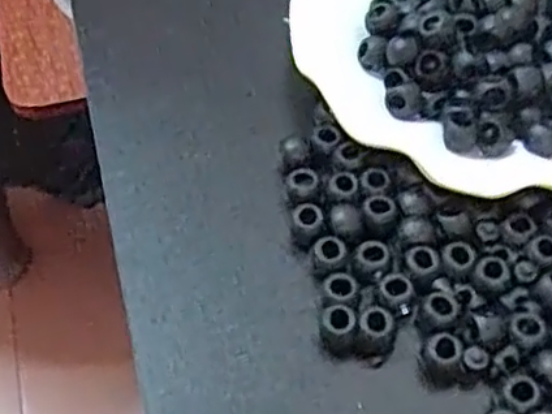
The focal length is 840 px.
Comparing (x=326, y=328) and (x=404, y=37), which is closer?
(x=326, y=328)

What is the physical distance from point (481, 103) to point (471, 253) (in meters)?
0.065

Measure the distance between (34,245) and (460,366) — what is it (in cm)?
90.8

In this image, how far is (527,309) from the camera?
0.306 meters

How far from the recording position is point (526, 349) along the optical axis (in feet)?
0.979

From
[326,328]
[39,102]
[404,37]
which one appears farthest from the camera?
[39,102]

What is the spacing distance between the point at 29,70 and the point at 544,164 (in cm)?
48.1

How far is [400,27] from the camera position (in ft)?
1.192

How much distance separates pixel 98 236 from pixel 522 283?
2.864 ft

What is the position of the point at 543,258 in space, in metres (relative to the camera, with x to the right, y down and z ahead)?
(0.099, 0.019, 0.318)

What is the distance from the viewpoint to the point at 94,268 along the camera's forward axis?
1.146m

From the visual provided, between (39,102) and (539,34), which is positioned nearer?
(539,34)

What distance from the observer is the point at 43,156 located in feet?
2.946

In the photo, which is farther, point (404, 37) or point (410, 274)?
point (404, 37)

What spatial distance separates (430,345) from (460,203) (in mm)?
61

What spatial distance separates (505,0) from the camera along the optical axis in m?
0.370

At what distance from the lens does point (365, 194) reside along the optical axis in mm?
334

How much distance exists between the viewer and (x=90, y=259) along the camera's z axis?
1137mm

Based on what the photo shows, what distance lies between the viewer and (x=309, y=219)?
1.073 ft

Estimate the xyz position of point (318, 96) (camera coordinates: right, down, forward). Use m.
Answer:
(0.018, -0.047, 0.358)

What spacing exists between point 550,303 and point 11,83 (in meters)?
0.507

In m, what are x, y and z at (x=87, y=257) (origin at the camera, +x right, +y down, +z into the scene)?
(-0.253, 0.067, 1.137)

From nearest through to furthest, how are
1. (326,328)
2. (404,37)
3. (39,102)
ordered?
(326,328) < (404,37) < (39,102)
